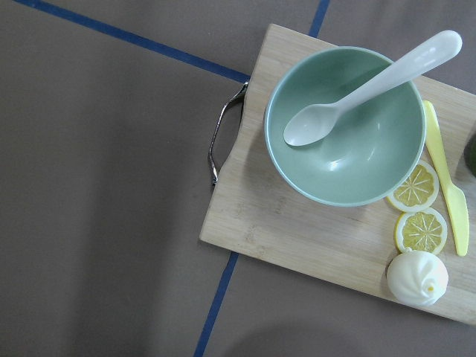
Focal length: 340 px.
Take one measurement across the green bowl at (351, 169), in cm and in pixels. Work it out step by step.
Physical size ≈ 13.5 cm
Edges: (291, 70), (399, 185)
Size in pixels = √((399 − 291)² + (185 − 70)²) = 158 px
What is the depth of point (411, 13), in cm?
36.9
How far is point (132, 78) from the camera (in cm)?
36.3
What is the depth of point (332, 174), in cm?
33.9
